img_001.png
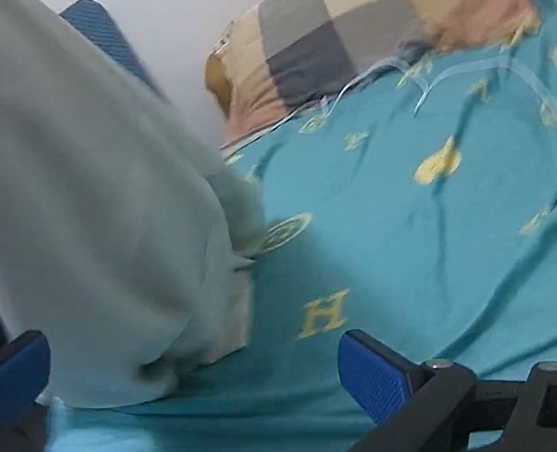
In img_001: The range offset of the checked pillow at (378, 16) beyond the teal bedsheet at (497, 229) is 58.9 cm.
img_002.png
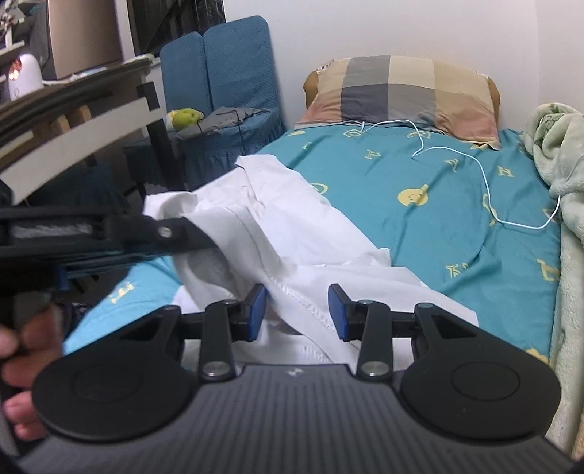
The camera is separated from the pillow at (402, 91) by 82.6 cm.
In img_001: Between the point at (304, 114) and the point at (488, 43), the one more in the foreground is the point at (488, 43).
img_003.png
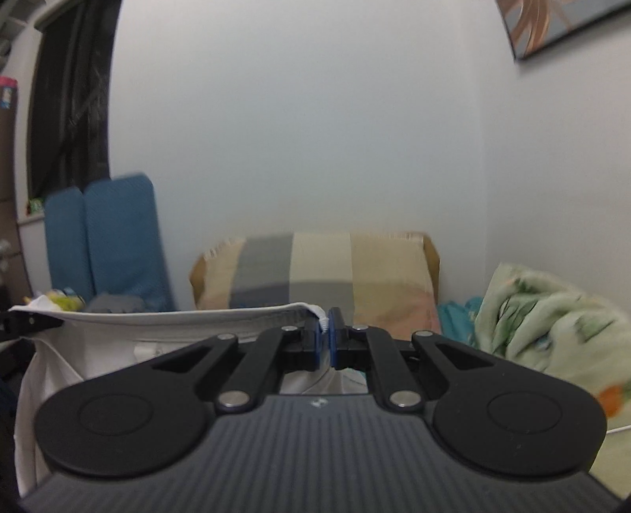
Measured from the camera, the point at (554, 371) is 27.5 cm away.
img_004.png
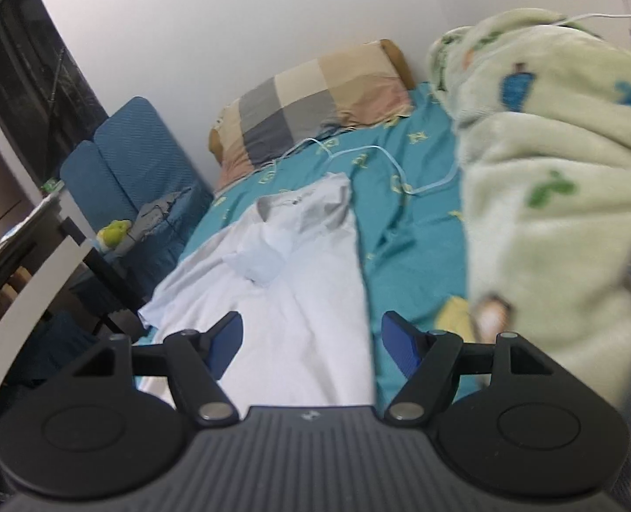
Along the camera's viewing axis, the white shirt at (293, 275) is 46.6 cm out.
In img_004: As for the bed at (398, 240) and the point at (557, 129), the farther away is the bed at (398, 240).
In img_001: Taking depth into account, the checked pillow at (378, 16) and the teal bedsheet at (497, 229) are 73.5 cm apart.
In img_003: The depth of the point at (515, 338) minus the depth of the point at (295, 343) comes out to 34.9 cm.
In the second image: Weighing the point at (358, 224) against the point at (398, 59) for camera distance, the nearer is the point at (358, 224).
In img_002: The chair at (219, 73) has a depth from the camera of 123.2 cm.
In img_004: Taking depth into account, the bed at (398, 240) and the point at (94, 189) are 158.3 cm apart.
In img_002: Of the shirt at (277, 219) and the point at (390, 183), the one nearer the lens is the shirt at (277, 219).
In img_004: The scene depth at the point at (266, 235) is 57.5 cm.
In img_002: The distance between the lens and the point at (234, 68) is 120.8 cm.
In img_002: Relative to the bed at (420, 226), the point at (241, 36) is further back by 72.8 cm.
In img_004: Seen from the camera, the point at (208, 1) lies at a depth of 98.3 cm.
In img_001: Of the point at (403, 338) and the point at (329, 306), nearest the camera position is the point at (403, 338).
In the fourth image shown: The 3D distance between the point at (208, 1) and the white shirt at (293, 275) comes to 126.2 cm.
